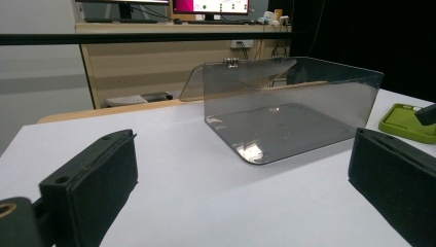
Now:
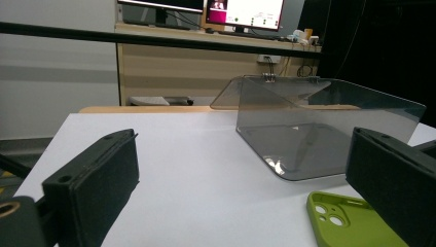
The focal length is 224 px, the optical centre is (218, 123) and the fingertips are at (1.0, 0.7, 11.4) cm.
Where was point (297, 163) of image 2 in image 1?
[264, 146]
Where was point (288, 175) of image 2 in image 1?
[257, 160]
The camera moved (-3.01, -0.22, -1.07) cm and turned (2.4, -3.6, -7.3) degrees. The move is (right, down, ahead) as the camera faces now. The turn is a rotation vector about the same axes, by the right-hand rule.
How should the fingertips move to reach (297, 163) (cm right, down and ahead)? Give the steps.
Match in image 1: (264, 146)
Lens distortion: small
Corrected for the turn = (264, 146) rotated by (-2.4, 3.6, 7.3) degrees = (275, 163)
Parallax in x = 275 − 297 = -22 px
Pixels from centre = 275 − 218 = 57 px
Depth = (focal length × move right − pixels from centre × move ahead) / parallax = (224 × (-3.01) − 57 × (-1.07)) / (-22) = (-674.24 − (-60.99)) / (-22) = -613.25 / (-22) = 27.9 cm
Right of the camera = (x − centre x) × depth / focal length = (297 − 218) × 27.9 / 224 = 9.8 cm
Down from the camera = (y − centre y) × depth / focal length = (163 − 123) × 27.9 / 224 = 5.0 cm
From the fingertips = (right, down, depth) − fingertips = (9.8, 5.0, 27.9) − (1.0, 0.7, 11.4) = (8.8, 4.3, 16.5) cm
Between the fingers? no
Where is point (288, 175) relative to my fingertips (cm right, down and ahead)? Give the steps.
Match in image 1: (257, 160)
Lens distortion: small
Corrected for the turn = (257, 160) rotated by (-2.4, 3.6, 7.3) degrees = (266, 176)
Parallax in x = 266 − 288 = -22 px
Pixels from centre = 266 − 218 = 48 px
Depth = (focal length × move right − pixels from centre × move ahead) / parallax = (224 × (-3.01) − 48 × (-1.07)) / (-22) = (-674.24 − (-51.36)) / (-22) = -622.88 / (-22) = 28.3 cm
Right of the camera = (x − centre x) × depth / focal length = (288 − 218) × 28.3 / 224 = 8.8 cm
Down from the camera = (y − centre y) × depth / focal length = (175 − 123) × 28.3 / 224 = 6.6 cm
From the fingertips = (right, down, depth) − fingertips = (8.8, 6.6, 28.3) − (1.0, 0.7, 11.4) = (7.8, 5.9, 16.9) cm
Between the fingers? no
